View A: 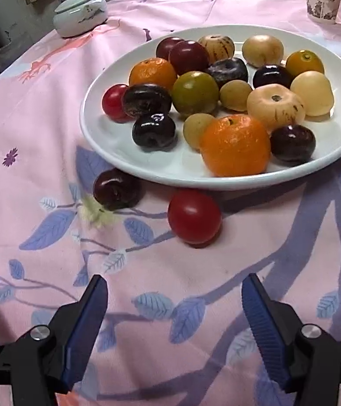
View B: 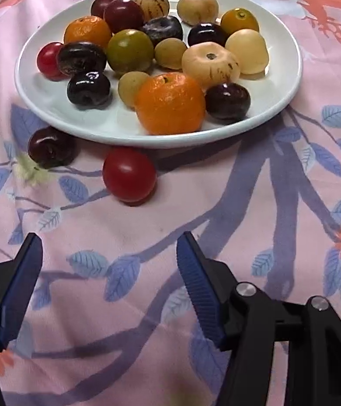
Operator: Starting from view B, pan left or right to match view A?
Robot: Left
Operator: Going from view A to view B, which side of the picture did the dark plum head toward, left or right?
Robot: Left
